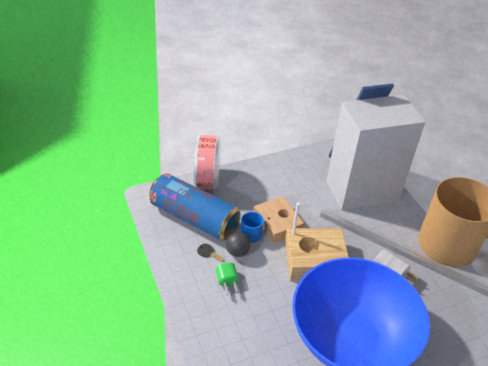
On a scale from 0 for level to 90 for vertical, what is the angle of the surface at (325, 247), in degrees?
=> 0 degrees
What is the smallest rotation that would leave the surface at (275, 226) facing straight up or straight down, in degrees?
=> 1 degree
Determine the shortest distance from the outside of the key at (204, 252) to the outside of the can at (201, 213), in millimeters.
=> 13 mm
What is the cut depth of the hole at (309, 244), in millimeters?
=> 15 mm
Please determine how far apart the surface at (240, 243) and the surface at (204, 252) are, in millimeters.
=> 58 mm
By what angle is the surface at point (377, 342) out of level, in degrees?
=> 4 degrees
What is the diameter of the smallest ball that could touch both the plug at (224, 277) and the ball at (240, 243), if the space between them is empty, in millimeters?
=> 15 mm
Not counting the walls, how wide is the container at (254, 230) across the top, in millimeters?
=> 30 mm
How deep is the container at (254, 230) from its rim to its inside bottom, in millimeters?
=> 29 mm
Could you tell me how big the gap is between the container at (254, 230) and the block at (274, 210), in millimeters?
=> 5 mm
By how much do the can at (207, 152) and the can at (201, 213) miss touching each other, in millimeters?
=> 8 mm
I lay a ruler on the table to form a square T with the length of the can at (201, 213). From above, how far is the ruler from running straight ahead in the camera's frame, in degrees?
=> 32 degrees
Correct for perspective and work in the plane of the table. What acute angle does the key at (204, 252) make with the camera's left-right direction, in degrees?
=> 35 degrees
